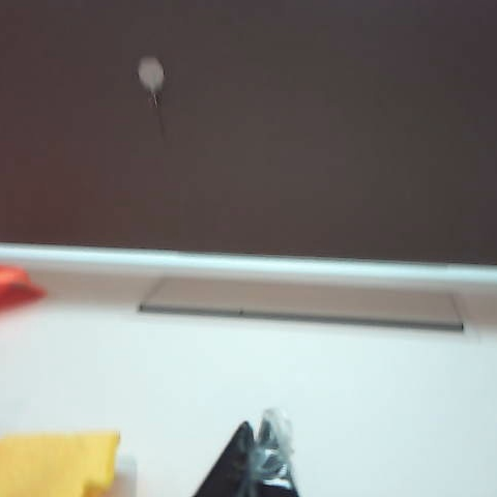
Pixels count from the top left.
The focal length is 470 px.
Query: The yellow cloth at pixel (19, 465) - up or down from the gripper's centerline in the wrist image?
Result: down
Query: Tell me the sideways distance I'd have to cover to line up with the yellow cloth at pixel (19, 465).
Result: left: 16.9 centimetres
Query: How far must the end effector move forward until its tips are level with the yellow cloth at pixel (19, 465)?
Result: 11.2 centimetres
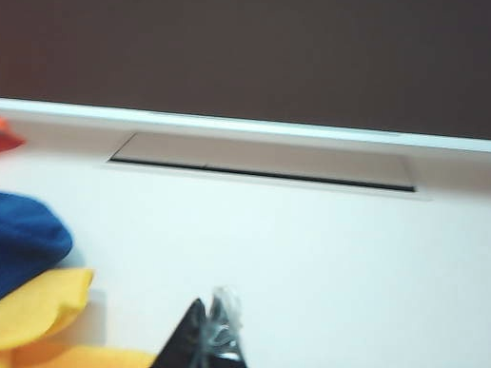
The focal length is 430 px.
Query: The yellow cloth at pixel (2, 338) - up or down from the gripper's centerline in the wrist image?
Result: down
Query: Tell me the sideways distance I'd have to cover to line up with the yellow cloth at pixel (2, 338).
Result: left: 13.7 centimetres
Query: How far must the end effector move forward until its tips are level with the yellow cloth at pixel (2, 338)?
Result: 8.9 centimetres
